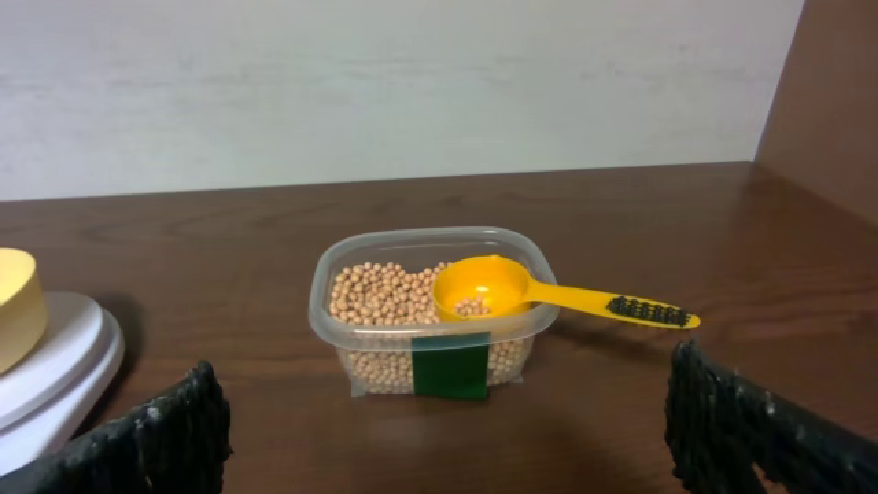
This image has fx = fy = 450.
Relative to the jaws, the side-to-side position of the yellow scoop at (489, 276) is 0.036 meters right.
The pale yellow bowl at (22, 303) lies to the gripper's left.
The approach depth from the fingertips to the white scale at (52, 386) is about 0.132 meters.
